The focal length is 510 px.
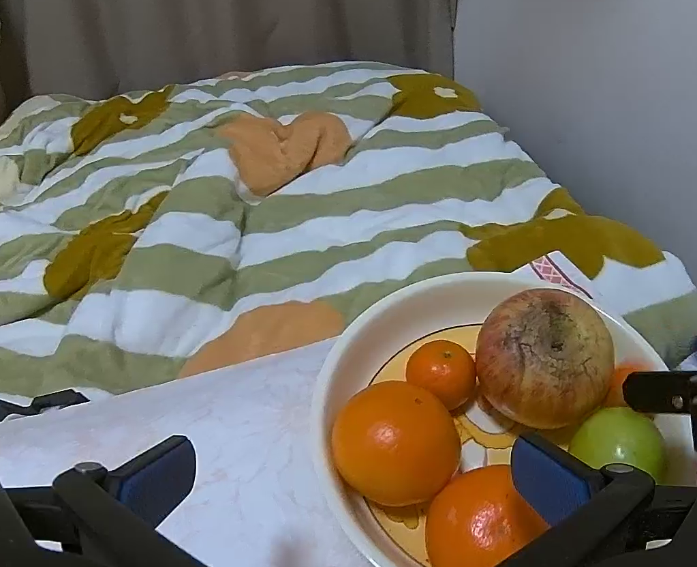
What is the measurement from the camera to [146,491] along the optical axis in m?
0.109

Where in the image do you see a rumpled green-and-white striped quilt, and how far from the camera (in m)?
(219, 205), 0.674 m

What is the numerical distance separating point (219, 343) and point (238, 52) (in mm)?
960

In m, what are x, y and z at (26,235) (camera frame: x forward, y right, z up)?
(0.664, -0.489, 0.083)

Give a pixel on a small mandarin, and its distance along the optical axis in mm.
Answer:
(441,373), 250 mm

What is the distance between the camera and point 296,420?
266 mm

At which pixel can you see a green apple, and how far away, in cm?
(621,443), 19.4 cm

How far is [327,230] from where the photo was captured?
0.694m

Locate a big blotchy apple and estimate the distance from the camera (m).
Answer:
[546, 358], 0.220 m

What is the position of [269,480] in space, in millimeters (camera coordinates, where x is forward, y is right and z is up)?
(241, -40, -98)

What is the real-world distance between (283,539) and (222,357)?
29.0 cm

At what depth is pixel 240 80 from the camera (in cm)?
107.0

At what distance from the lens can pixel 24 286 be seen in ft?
1.950

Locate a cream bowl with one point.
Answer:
[355, 341]

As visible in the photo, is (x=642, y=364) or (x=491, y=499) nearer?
(x=491, y=499)

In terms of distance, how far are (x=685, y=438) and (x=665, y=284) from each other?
12.16 inches

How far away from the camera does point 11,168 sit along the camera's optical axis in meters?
0.818

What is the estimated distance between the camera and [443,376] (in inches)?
9.83

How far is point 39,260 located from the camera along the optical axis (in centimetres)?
62.9

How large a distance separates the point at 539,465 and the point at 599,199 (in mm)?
879

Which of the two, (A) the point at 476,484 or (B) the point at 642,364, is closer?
(A) the point at 476,484

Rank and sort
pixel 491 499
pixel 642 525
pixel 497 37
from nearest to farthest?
pixel 642 525 < pixel 491 499 < pixel 497 37

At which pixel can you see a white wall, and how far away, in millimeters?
[695,89], 577 millimeters
